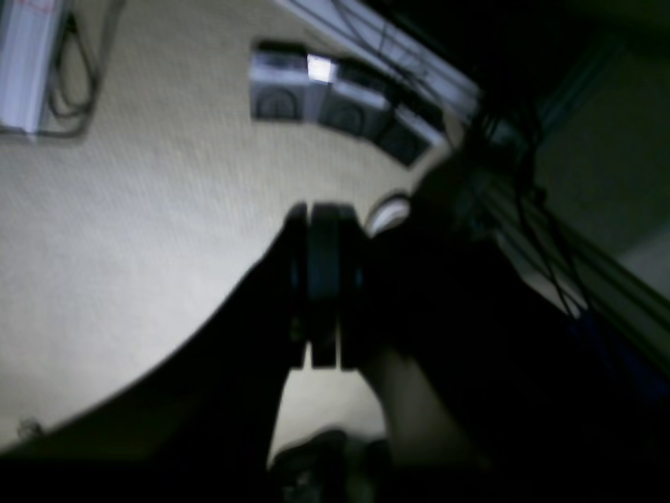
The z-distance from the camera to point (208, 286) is 90.7 centimeters.
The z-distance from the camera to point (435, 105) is 70.4 centimeters.
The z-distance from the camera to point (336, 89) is 66.3 centimeters.
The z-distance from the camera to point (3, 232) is 73.2 centimeters.
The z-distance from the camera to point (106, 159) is 68.9 centimeters.
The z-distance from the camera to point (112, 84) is 61.9 centimeters.
